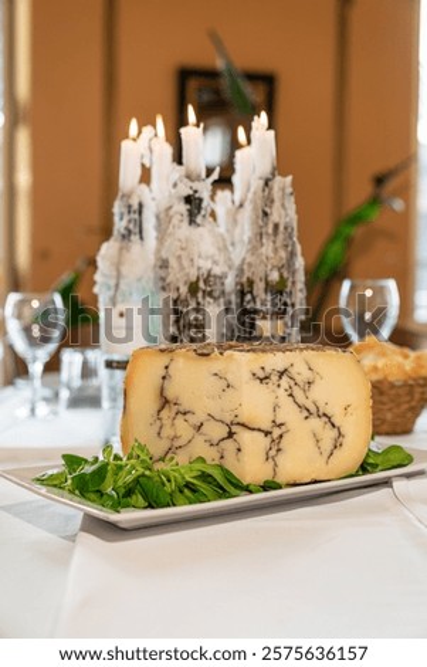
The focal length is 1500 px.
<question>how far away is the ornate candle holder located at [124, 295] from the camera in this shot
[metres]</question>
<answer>1.67 metres.</answer>
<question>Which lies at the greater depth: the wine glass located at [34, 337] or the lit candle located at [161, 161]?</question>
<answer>The wine glass.</answer>
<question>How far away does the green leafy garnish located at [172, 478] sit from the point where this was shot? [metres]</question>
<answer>1.27 metres.</answer>
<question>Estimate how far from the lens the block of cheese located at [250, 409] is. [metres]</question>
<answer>1.30 metres.</answer>
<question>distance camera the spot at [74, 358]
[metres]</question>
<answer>2.05 metres.</answer>
